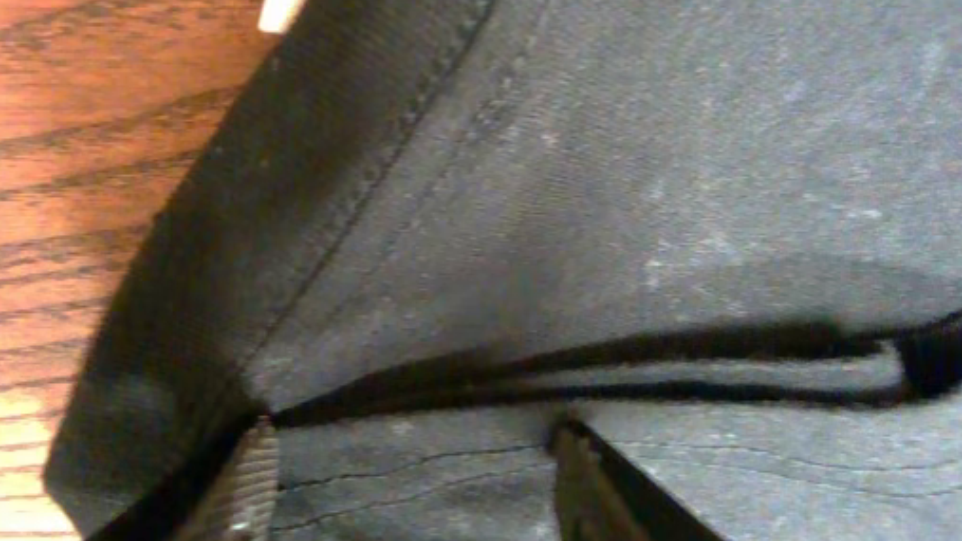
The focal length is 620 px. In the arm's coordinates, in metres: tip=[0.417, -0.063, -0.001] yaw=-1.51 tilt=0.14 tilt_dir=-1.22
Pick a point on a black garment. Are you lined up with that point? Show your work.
Black garment: at (608, 169)
Going straight down, the gripper lands at: (410, 437)
Gap right in the image ~ 0.028 m
Gap up in the image ~ 0.042 m
Image right, in the arm's axes = (cos(yaw), sin(yaw)) = (cos(-1.51), sin(-1.51)) = (0.061, -0.998)
Image up, in the arm's axes = (-sin(yaw), cos(yaw)) = (0.998, 0.061)
Move = gap right * image right + gap up * image up = 0.028 * (0.061, -0.998) + 0.042 * (0.998, 0.061) = (0.044, -0.025) m
New position = tip + move = (0.417, -0.063) + (0.044, -0.025) = (0.461, -0.088) m
Length of the move = sqrt(0.044**2 + (-0.025)**2) = 0.051 m
Lined up (within 0.02 m)? 0.051 >= 0.02, so no
